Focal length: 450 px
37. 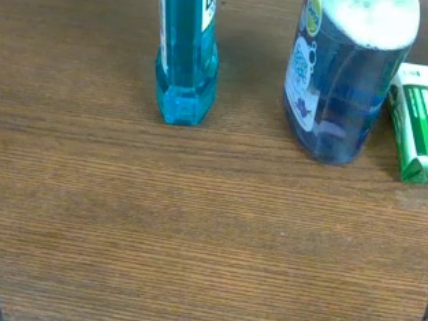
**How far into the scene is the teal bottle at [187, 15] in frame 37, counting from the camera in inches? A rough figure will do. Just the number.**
9

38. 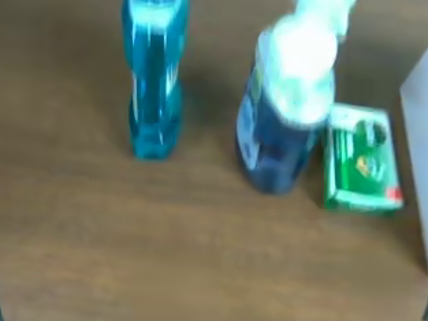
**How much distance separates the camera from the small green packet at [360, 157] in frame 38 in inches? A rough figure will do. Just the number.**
13

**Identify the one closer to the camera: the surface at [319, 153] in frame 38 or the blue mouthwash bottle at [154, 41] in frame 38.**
blue mouthwash bottle at [154, 41] in frame 38

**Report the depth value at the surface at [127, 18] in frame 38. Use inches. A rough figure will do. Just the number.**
10

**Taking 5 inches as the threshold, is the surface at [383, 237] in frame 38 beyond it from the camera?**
yep

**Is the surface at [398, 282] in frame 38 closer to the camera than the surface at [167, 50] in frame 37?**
nope

